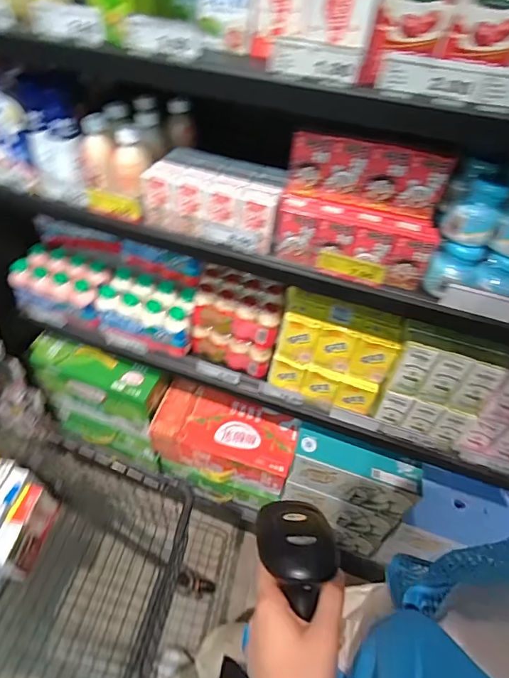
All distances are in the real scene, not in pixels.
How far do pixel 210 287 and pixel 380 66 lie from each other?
502 mm

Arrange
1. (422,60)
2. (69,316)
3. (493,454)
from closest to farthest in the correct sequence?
(422,60) < (493,454) < (69,316)

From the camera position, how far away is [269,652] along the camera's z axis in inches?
13.15

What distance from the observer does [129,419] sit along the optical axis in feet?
3.62

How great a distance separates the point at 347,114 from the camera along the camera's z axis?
41.0 cm

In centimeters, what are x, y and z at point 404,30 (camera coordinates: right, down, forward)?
(14.7, -30.1, 36.0)

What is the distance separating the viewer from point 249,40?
0.43 m

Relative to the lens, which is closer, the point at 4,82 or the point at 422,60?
the point at 422,60

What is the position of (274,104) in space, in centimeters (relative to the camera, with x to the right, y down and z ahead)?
(2.1, -25.7, 40.7)

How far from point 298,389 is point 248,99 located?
0.56m

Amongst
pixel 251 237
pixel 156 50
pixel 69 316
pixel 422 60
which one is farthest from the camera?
pixel 69 316

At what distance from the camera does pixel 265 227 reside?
0.56 meters

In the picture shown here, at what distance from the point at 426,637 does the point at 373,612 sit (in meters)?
0.23

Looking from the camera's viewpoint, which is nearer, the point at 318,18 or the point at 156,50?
the point at 318,18

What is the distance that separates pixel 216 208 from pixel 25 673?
999mm

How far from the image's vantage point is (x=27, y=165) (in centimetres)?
61.3

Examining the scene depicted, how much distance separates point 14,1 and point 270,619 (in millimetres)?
753

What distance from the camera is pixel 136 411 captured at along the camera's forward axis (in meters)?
1.04

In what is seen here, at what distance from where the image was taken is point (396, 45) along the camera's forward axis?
0.37 metres

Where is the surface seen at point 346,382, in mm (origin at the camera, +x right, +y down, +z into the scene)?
(169, 74, 780)

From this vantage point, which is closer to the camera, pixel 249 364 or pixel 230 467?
pixel 249 364

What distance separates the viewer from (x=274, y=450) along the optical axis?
1.03 metres

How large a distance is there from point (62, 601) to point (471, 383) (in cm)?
109.7
